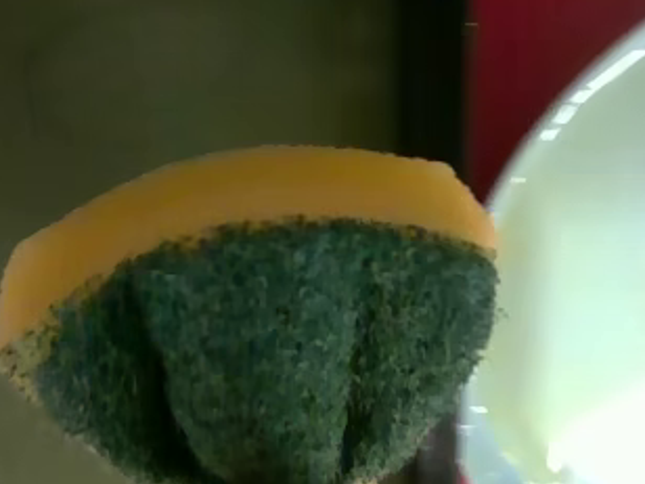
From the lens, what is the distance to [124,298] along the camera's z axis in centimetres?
6.9

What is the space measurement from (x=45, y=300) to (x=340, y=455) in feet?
0.12

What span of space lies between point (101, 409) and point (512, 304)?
134 mm

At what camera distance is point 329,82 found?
165mm

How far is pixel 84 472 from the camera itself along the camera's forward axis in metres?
0.20

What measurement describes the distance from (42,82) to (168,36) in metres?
0.03

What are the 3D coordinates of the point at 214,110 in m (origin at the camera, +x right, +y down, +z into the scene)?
(-0.027, -0.032, 0.166)

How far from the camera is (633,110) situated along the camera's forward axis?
6.74 inches

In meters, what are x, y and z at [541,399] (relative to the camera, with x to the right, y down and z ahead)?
(0.062, 0.045, 0.195)

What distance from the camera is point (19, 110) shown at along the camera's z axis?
0.16 meters

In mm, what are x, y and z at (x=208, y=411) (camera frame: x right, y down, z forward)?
(-12, 18, 73)

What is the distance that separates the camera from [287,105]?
0.17 m

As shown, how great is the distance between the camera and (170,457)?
7.8 cm

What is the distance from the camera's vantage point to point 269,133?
0.553ft

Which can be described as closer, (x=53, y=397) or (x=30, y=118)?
(x=53, y=397)

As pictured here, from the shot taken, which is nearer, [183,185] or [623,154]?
[183,185]

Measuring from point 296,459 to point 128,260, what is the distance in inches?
1.11

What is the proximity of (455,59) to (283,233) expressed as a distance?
0.266ft

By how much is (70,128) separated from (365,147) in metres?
0.07

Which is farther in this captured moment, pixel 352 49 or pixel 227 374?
pixel 352 49

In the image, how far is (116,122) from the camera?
16.6 cm
